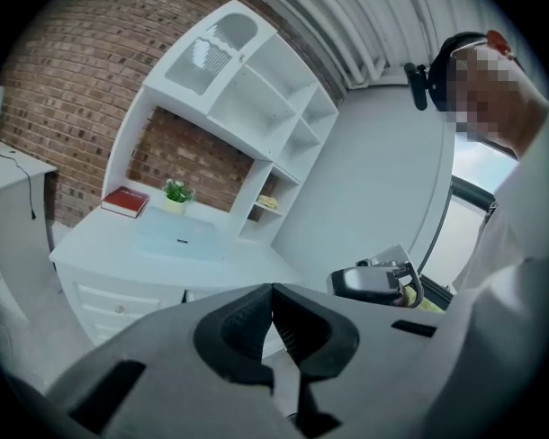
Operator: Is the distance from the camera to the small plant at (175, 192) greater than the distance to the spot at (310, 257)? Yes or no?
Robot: No.
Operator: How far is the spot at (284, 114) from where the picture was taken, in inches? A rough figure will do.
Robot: ~28 in.
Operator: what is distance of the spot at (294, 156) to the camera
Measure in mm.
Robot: ~1007 mm.
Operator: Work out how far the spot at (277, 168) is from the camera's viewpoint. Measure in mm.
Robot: ~756 mm.
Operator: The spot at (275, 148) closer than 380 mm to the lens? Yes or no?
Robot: No.
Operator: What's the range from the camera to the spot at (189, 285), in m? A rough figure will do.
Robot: ~0.34 m.
